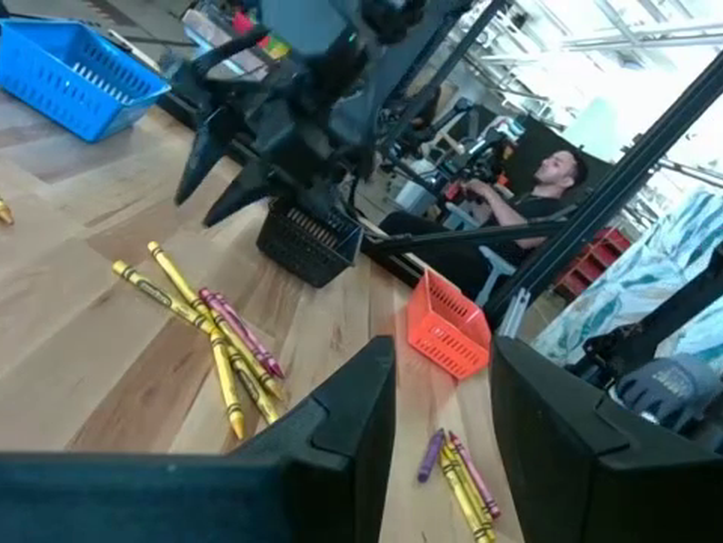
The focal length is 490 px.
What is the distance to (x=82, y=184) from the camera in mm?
438

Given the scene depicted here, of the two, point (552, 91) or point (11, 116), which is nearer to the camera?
point (11, 116)

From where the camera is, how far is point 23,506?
0.036 meters

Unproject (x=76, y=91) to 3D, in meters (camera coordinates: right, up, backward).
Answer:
(-0.258, 0.164, -0.465)

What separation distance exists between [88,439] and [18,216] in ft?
0.608

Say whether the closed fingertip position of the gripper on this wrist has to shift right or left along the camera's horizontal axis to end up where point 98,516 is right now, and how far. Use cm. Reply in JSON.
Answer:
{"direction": "left", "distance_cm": 3.8}

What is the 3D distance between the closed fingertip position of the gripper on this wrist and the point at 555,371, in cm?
3.1

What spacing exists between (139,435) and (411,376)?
1.058 ft

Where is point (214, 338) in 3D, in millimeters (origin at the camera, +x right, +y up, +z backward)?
(-111, -51, -384)

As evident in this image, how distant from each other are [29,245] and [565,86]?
4458 mm

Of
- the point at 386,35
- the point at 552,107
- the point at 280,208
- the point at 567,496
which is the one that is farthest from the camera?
the point at 552,107

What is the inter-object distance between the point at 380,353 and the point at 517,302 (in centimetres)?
72.5

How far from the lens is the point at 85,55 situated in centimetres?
58.0

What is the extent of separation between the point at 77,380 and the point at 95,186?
0.224m

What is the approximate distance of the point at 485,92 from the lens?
3.960 m

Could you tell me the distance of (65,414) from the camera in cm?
26.5

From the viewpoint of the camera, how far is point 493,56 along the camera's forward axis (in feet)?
13.586

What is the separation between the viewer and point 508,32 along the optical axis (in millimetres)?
4138

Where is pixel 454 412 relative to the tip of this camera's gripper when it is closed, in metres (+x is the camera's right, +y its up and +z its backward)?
(0.085, -0.138, -0.432)

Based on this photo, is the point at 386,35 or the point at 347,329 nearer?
the point at 386,35

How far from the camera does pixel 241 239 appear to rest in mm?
545

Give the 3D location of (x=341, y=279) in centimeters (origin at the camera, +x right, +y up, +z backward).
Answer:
(-2.5, -1.1, -63.3)

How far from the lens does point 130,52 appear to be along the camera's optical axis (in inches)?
28.72

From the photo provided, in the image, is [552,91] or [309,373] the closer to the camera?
[309,373]

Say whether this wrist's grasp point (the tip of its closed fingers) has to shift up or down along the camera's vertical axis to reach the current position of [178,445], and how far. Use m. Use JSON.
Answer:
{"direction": "down", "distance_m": 0.081}

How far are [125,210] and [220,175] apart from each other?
21.2 centimetres

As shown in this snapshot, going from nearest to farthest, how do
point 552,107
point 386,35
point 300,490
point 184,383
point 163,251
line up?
point 300,490 < point 184,383 < point 386,35 < point 163,251 < point 552,107
